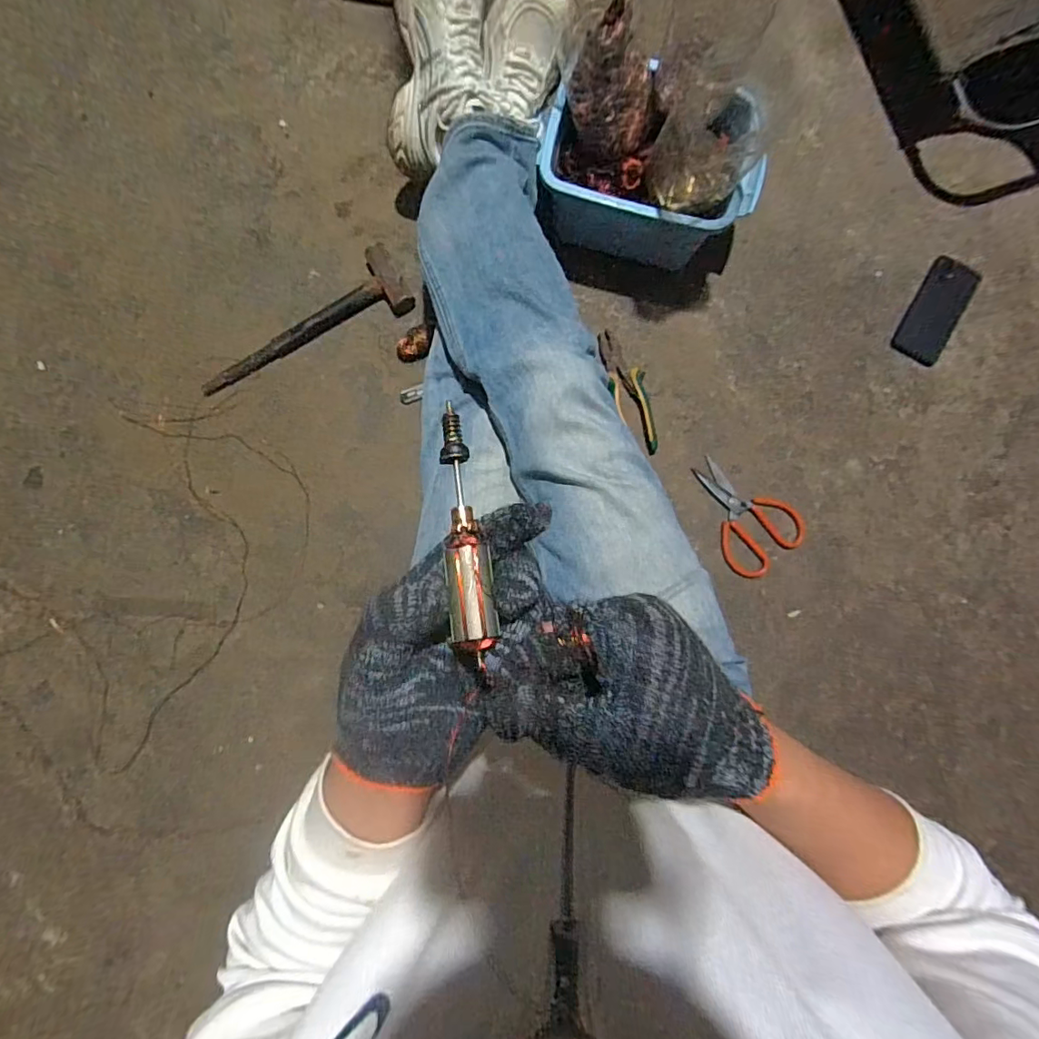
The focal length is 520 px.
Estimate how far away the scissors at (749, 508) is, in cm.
79.9
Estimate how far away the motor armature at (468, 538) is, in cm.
24.1
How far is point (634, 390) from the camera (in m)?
0.789
